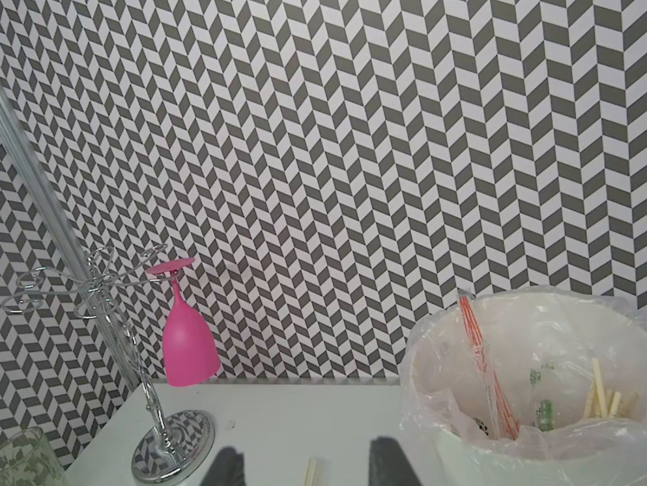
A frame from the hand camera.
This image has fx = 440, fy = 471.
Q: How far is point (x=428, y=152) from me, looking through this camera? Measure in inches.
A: 23.3 in
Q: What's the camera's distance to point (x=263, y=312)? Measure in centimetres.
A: 79.0 cm
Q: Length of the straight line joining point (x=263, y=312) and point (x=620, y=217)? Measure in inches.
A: 21.0 in
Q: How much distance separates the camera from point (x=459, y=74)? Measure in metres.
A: 0.538 m
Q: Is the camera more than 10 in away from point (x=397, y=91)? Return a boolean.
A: true
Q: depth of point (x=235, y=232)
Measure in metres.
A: 0.736 m
